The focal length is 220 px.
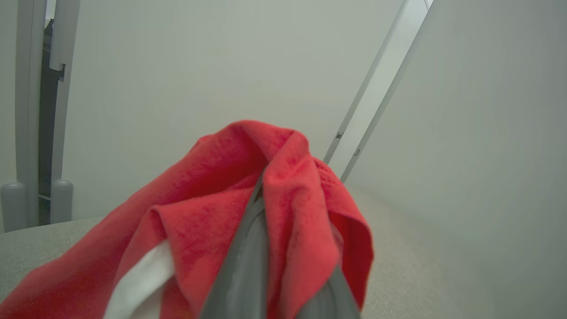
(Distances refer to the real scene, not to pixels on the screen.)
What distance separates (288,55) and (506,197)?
0.84 m

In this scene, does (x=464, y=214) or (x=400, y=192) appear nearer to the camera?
(x=464, y=214)

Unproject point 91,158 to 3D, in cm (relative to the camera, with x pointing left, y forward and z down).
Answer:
(43.2, 47.9, 0.1)

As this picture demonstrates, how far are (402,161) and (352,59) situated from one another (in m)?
0.48

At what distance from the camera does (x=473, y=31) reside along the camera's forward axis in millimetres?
743

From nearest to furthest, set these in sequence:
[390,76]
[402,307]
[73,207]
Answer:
1. [402,307]
2. [73,207]
3. [390,76]

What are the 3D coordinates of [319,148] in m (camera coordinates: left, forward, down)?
(-0.187, 1.067, -0.048)

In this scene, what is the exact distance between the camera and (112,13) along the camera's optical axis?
385 mm

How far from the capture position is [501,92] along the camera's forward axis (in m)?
0.68

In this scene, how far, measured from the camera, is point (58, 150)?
1.412 ft

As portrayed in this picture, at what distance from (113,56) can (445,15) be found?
112.0cm

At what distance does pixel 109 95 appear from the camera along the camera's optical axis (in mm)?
445

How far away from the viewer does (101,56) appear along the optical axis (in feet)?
1.33

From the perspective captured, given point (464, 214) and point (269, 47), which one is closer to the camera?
point (269, 47)

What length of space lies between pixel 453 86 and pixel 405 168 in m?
0.35

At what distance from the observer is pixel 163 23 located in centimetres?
44.5

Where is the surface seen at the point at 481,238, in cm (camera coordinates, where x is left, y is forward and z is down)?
(-68.0, 70.0, 27.4)

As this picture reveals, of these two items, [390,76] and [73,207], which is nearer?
[73,207]

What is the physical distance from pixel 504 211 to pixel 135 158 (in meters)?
1.12

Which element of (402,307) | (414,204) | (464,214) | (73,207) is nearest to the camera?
(402,307)

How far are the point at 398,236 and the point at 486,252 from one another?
38.7 centimetres

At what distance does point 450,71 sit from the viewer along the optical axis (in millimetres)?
796

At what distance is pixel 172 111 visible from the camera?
547 millimetres
